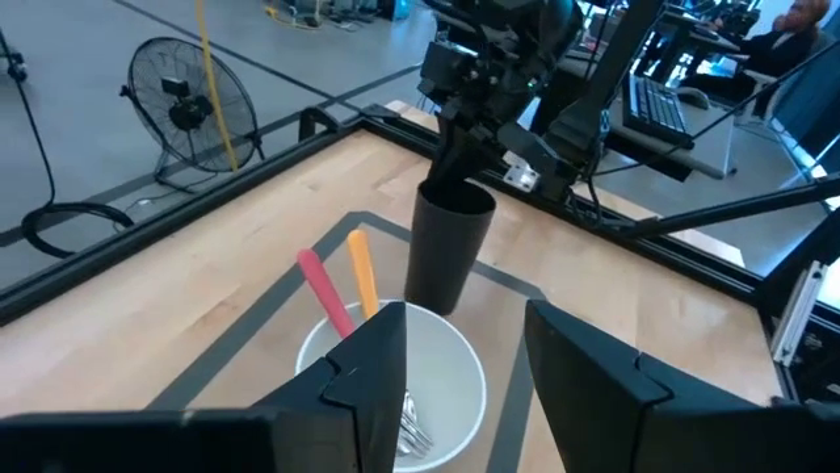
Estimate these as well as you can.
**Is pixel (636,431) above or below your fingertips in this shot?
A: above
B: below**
B: below

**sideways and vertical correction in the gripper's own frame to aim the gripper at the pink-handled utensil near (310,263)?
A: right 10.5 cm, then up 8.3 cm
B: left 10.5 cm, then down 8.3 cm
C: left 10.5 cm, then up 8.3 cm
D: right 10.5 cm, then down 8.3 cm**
B: left 10.5 cm, then down 8.3 cm

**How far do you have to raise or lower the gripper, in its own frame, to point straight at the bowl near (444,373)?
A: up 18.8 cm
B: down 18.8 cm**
B: down 18.8 cm

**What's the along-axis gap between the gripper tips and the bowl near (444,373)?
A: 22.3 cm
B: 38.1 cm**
A: 22.3 cm

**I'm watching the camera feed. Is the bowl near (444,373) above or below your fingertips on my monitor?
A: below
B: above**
A: below

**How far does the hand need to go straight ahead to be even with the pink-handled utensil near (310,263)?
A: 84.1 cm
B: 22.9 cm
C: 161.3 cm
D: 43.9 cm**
B: 22.9 cm

